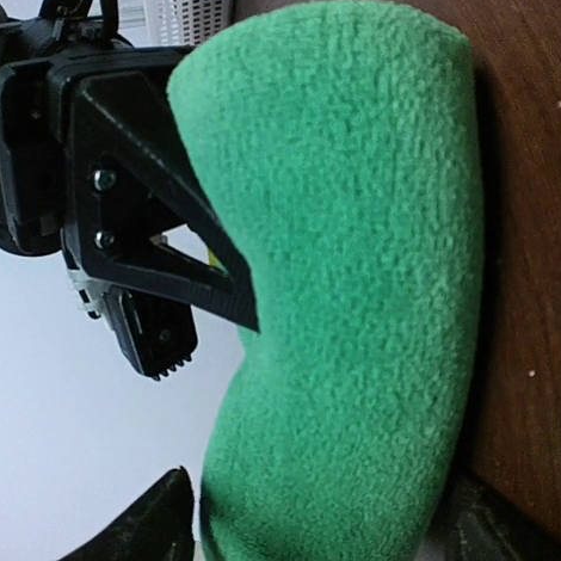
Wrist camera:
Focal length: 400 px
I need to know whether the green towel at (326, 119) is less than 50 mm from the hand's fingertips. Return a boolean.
false

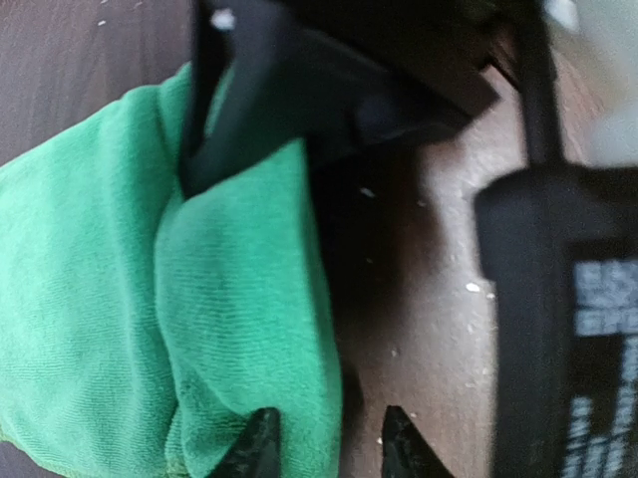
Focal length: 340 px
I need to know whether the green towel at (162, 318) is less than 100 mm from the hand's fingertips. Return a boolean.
true

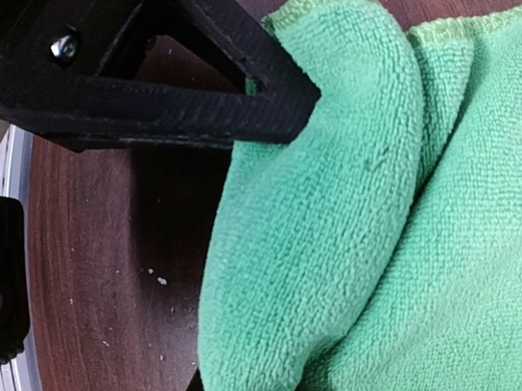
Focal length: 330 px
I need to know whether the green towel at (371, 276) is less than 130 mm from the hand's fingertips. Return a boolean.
true

